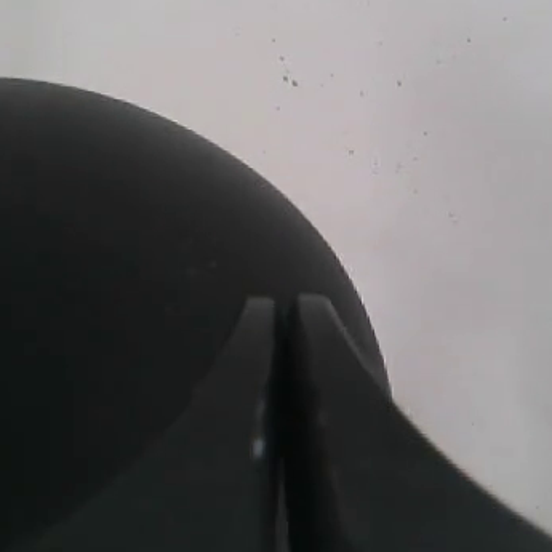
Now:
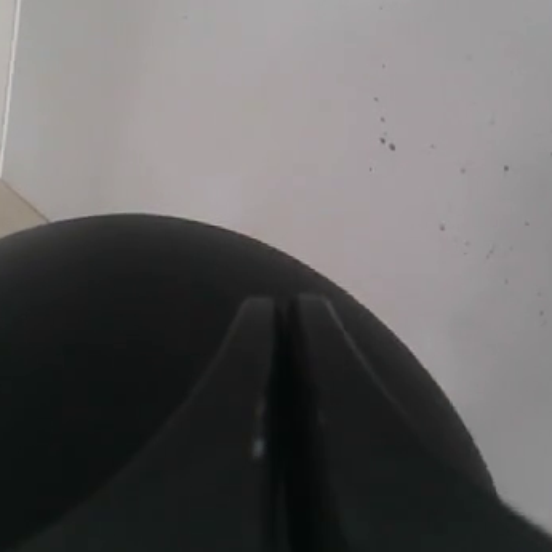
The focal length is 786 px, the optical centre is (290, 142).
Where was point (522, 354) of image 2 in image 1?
[439, 258]
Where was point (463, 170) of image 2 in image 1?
[361, 93]
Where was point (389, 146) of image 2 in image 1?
[292, 82]
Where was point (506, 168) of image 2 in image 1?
[399, 84]
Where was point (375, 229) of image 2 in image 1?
[291, 167]
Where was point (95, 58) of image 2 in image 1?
[2, 50]
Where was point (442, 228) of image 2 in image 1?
[351, 152]
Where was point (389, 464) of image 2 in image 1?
on the gripper
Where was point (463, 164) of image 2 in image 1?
[360, 87]
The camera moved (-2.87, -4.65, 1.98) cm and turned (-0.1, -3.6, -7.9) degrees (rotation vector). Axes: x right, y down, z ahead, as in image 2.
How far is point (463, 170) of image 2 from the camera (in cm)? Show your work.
Match in image 1: (361, 93)
Lens distortion: small
Without the rotation = (361, 93) rotated by (0.1, 3.6, 7.9) degrees = (417, 105)
Shift in y = 105 − 170 = -65 px
Pixels from centre = 105 − 142 = -37 px
Depth = (focal length × move down − pixels from centre × move ahead) ÷ shift = (786 × (-4.65) − (-37) × 1.98) ÷ (-65) = (-3654.9 − (-73.26)) ÷ (-65) = -3581.64 ÷ (-65) = 55.1 cm
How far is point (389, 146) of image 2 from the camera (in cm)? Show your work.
Match in image 1: (292, 82)
Lens distortion: small
Without the rotation = (292, 82) rotated by (0.1, 3.6, 7.9) degrees = (350, 85)
Shift in y = 85 − 146 = -61 px
Pixels from centre = 85 − 142 = -57 px
Depth = (focal length × move down − pixels from centre × move ahead) ÷ shift = (786 × (-4.65) − (-57) × 1.98) ÷ (-61) = (-3654.9 − (-112.86)) ÷ (-61) = -3542.04 ÷ (-61) = 58.1 cm
